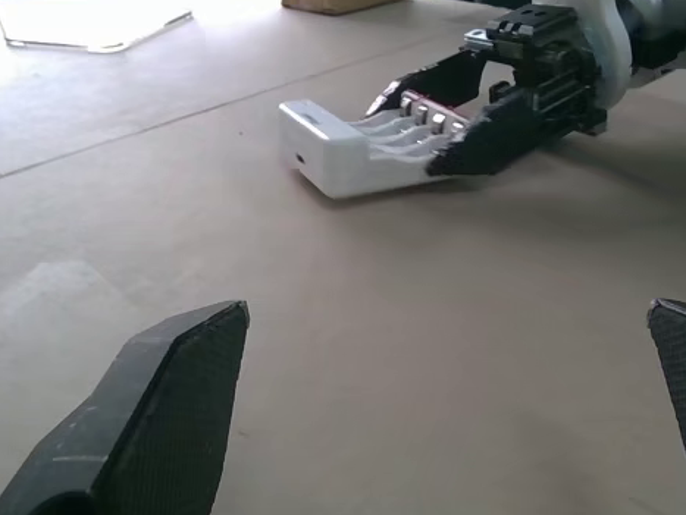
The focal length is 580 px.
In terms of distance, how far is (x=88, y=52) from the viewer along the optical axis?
1.471 ft

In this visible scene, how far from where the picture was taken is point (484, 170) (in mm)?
247

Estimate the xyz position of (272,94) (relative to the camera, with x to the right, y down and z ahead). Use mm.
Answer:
(-43, -101, 369)

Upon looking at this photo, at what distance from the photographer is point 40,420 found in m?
0.148

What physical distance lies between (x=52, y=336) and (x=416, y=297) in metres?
0.110

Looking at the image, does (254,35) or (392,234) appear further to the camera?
(254,35)

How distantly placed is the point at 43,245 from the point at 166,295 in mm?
60

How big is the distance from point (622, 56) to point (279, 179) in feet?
0.533

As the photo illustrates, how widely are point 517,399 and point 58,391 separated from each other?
121mm

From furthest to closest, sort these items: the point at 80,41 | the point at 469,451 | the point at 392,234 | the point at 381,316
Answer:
the point at 80,41 → the point at 392,234 → the point at 381,316 → the point at 469,451

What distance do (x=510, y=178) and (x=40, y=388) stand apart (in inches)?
8.06

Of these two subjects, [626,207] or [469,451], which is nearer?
[469,451]

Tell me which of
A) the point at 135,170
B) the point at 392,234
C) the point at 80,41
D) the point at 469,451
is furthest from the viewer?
the point at 80,41

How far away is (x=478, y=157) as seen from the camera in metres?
0.245

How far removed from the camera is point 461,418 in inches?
5.71

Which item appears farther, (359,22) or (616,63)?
(359,22)

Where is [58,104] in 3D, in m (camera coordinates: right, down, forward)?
(-0.161, -0.087, 0.348)

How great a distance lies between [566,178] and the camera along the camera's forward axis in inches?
10.50

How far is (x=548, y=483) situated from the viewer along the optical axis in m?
0.128

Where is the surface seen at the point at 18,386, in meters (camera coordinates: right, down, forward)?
(-0.085, 0.034, 0.158)

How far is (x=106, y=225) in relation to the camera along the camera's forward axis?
0.232 metres

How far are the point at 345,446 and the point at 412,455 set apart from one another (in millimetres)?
16

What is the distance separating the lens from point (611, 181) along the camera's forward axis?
10.39 inches
